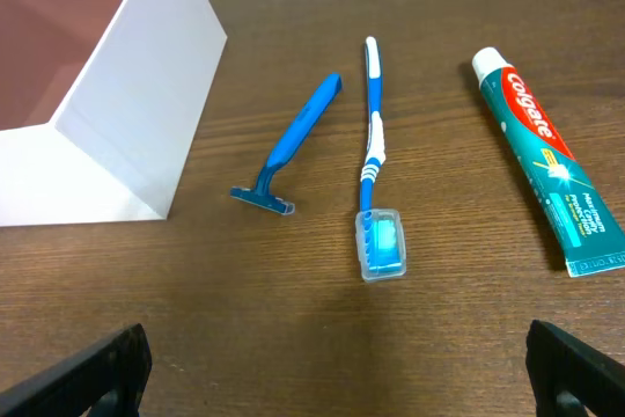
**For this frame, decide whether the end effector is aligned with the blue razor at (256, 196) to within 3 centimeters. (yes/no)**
No

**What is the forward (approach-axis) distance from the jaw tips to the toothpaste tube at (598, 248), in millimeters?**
That'd be 74 millimeters.

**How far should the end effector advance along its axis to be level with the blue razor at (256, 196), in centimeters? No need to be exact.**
That'd be 14 centimeters.

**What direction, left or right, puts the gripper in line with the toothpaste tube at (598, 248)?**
I'd say right.

